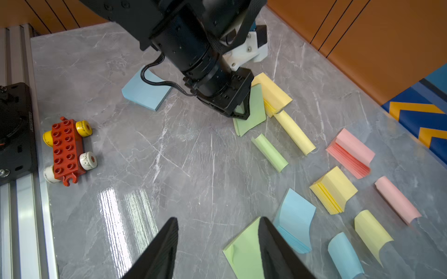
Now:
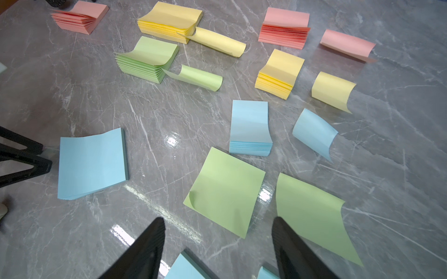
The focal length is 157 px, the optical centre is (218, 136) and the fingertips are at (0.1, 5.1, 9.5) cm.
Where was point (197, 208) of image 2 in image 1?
[233, 263]
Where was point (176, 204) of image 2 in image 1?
[214, 243]
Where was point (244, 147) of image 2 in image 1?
[286, 236]
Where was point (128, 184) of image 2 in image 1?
[185, 202]
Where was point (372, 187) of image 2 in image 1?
out of view
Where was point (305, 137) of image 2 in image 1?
[335, 257]
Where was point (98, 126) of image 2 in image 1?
[182, 141]
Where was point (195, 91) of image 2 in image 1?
[262, 160]
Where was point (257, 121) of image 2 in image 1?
[302, 218]
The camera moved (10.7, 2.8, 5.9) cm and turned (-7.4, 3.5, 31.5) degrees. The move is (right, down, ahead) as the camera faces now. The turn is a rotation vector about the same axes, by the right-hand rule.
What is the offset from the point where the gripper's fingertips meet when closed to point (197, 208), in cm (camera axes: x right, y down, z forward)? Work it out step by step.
Same point in image 1: (233, 263)
Lens distortion: small
Corrected for the turn = (233, 263) rotated by (7.4, -3.5, -31.5) degrees = (276, 211)
Shift in x = 276 − 197 = 79 px
Pixels from centre = 276 − 218 = 58 px
Depth = (focal length × move right − pixels from centre × move ahead) / shift = (157 × 10.7 − 58 × 5.9) / 79 = (1679.9 − 342.2) / 79 = 1337.7 / 79 = 16.9 cm
Right of the camera ≈ -2.3 cm
Down from the camera ≈ 7.3 cm
Offset = (right, down, depth) − fingertips = (-2.3, 7.3, 16.9) − (0.1, 5.1, 9.5) = (-2.4, 2.2, 7.4) cm
Would the fingertips close on that exact spot? no
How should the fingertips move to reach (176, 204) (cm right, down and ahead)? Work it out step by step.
Same point in image 1: (214, 243)
Lens distortion: small
Corrected for the turn = (214, 243) rotated by (7.4, -3.5, -31.5) degrees = (252, 206)
Shift in x = 252 − 176 = 76 px
Pixels from centre = 252 − 218 = 34 px
Depth = (focal length × move right − pixels from centre × move ahead) / shift = (157 × 10.7 − 34 × 5.9) / 76 = (1679.9 − 200.6) / 76 = 1479.3 / 76 = 19.5 cm
Right of the camera ≈ -5.3 cm
Down from the camera ≈ 7.9 cm
Offset = (right, down, depth) − fingertips = (-5.3, 7.9, 19.5) − (0.1, 5.1, 9.5) = (-5.4, 2.8, 10.0) cm
Would the fingertips close on that exact spot? no
